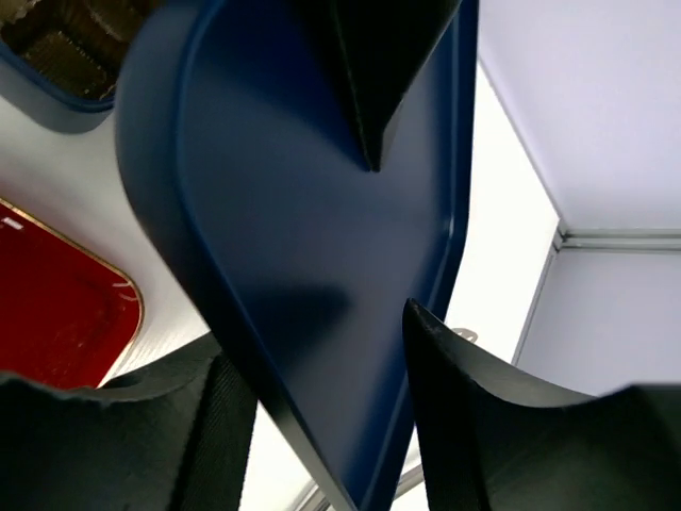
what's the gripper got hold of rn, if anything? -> It's holding a dark blue lid-like piece by its edge.
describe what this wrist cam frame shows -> Black gripper fingers at a dark blue lid-like piece above a white surface, with a red tray-like item at the left and part of a blue-rimmed container in the top left corner.
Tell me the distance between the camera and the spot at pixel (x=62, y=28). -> 20.8 cm
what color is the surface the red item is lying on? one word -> White
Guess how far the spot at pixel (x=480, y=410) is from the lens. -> 6.0 cm
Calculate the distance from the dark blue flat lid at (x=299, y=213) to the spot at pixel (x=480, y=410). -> 5.4 cm
